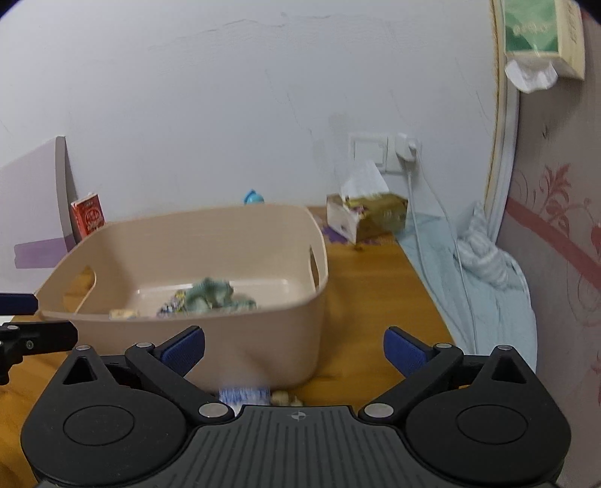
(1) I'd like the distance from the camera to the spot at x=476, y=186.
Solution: 62.1 centimetres
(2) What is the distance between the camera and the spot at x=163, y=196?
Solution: 64.5 centimetres
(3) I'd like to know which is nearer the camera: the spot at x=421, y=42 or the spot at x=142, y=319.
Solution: The spot at x=142, y=319
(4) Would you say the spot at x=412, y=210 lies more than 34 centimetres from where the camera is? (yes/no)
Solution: Yes
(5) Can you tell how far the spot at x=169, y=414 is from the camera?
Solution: 5.2 centimetres
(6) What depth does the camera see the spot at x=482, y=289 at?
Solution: 46.9 centimetres
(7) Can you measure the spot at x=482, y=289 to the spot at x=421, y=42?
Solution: 55.5 centimetres
